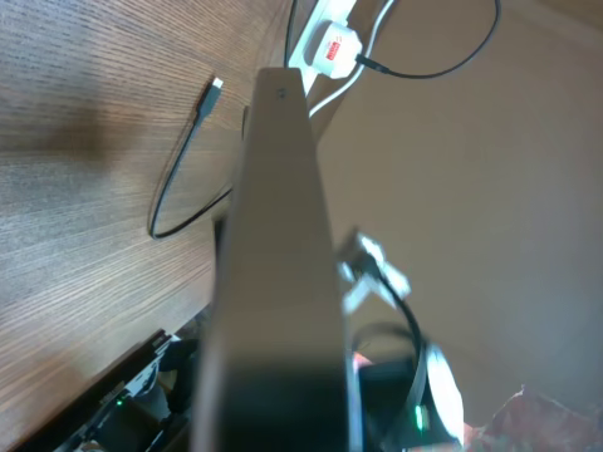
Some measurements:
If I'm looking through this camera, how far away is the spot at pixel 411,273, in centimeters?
About 89.1 centimeters.

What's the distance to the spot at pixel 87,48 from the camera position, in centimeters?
18.5 centimeters from the camera.

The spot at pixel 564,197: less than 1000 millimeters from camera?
yes

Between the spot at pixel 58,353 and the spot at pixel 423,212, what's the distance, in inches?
Somewhere around 27.9 inches.

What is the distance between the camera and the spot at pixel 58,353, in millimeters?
I'd estimate 335 millimeters.

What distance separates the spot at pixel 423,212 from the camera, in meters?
0.856 meters.

